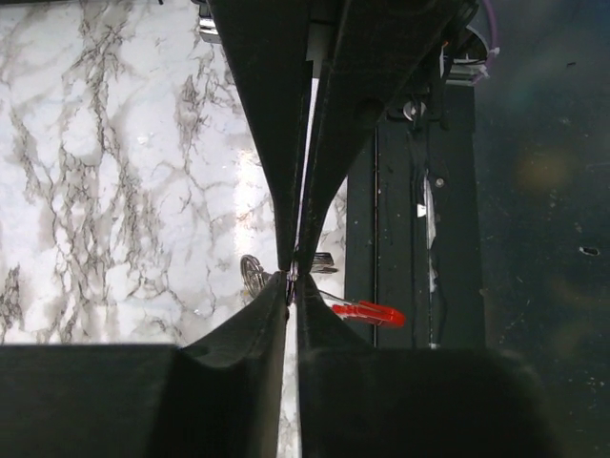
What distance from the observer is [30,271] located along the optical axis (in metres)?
0.424

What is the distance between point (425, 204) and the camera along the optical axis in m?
0.456

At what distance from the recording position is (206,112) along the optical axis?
473 mm

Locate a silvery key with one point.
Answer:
[252,275]

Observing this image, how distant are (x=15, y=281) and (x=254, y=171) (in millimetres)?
301

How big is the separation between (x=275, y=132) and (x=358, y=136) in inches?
0.92

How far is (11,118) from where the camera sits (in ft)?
1.518

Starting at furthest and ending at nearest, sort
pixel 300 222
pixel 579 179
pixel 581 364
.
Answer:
pixel 579 179 > pixel 581 364 > pixel 300 222

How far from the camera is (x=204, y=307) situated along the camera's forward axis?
1.385ft

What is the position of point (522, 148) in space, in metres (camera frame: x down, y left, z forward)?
(-0.109, -0.276, 0.475)

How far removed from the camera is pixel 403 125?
477 mm

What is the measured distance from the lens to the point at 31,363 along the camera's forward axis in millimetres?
33

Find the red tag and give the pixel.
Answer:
[368, 312]

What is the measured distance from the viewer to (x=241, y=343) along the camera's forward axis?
0.080 m

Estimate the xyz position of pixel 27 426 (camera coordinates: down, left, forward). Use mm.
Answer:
(16, 23, 30)

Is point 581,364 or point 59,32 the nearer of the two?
point 581,364

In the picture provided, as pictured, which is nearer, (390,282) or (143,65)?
(390,282)

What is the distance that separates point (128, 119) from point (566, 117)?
567 millimetres

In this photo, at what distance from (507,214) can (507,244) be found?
0.038 m
